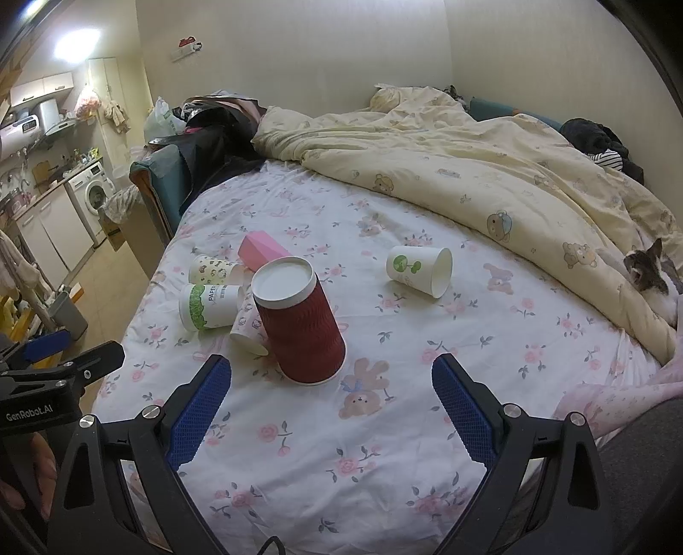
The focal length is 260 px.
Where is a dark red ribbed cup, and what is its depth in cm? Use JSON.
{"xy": [297, 319], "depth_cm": 22.3}
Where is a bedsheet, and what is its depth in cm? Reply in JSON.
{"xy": [304, 469], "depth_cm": 19.6}
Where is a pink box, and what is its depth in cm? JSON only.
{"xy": [259, 247], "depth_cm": 40.1}
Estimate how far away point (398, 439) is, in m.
0.21
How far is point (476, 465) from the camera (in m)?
0.17
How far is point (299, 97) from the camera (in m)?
1.34
